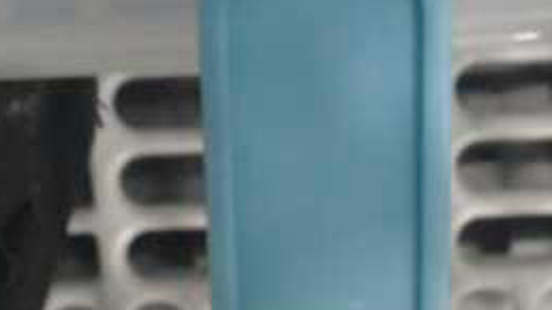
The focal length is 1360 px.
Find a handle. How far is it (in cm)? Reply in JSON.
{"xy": [326, 240], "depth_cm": 14.3}
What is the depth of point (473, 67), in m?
0.231
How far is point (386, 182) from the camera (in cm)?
14.2
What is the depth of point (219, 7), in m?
0.136
